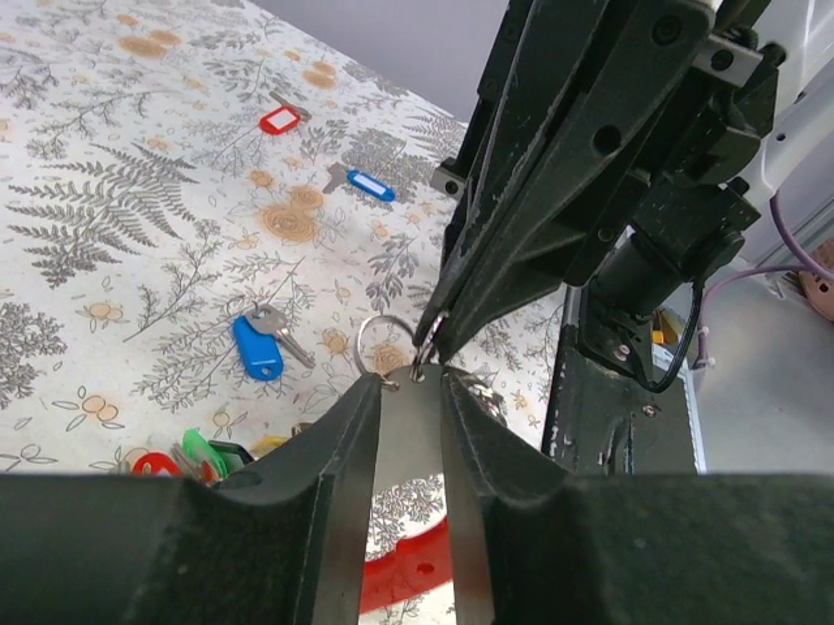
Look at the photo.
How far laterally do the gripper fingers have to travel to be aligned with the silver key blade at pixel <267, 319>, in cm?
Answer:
left: 9.0
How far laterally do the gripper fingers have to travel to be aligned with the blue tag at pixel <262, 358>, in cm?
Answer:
left: 8.6
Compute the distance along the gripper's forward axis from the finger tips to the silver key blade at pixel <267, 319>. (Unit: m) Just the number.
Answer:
0.118
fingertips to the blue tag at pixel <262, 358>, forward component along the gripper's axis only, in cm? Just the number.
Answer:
8.7
